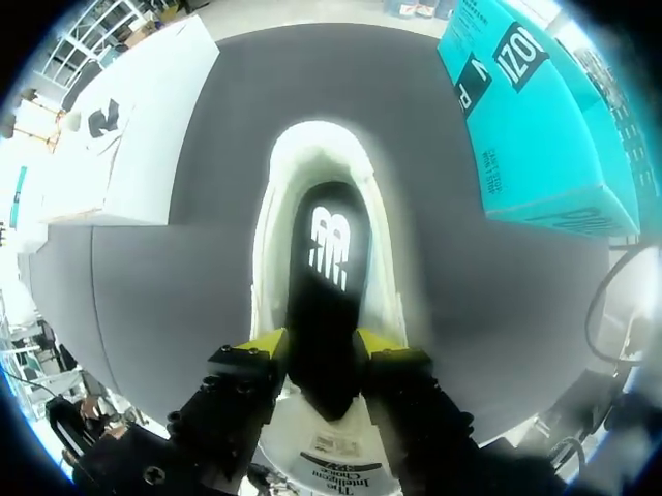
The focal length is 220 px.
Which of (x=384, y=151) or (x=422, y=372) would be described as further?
(x=384, y=151)

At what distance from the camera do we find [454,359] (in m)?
0.19

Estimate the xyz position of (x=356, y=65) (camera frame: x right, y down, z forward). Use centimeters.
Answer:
(4.0, -23.1, 20.0)

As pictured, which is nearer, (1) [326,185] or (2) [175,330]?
(1) [326,185]

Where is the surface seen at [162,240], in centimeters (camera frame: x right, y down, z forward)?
(-19.3, -1.1, 20.9)

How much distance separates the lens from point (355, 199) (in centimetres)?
15.7

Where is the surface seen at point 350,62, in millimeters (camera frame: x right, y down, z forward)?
(33, -237, 201)

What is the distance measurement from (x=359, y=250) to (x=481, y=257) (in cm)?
15.0

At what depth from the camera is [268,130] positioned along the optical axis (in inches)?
8.04

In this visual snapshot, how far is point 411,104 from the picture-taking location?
197mm

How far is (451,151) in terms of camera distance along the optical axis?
0.20 m

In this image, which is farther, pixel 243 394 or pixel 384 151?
pixel 384 151

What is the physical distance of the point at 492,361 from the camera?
19.0 centimetres

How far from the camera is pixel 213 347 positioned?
206 mm

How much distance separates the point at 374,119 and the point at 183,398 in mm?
436

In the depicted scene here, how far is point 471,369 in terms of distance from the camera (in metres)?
0.19

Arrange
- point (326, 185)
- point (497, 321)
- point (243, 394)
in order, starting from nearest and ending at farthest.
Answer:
point (243, 394), point (326, 185), point (497, 321)

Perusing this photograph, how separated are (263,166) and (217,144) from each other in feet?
0.23

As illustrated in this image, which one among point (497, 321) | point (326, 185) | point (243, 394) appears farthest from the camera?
point (497, 321)

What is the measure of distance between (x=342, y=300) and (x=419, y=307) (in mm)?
91

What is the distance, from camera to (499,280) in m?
0.19

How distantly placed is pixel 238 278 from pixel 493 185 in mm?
276

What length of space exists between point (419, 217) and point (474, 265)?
0.08m
